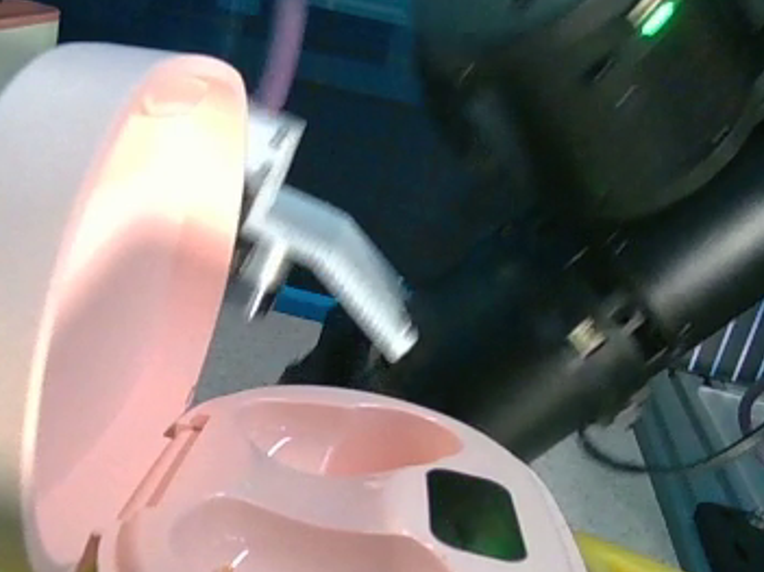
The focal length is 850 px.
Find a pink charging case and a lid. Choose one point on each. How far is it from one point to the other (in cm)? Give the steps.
Pink charging case: pixel (238, 546), depth ≈ 7.1 cm
Lid: pixel (122, 303), depth ≈ 7.9 cm
Gap in the image plane ≈ 2.3 cm
Depth gap = 7.9 − 7.1 = 0.8 cm
Distance = √(gap in the image plane² + depth gap²) = √(2.3² + 0.8²) = 2.4 cm
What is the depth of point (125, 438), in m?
0.079
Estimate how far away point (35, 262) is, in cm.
4.8
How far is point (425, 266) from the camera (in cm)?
71.2
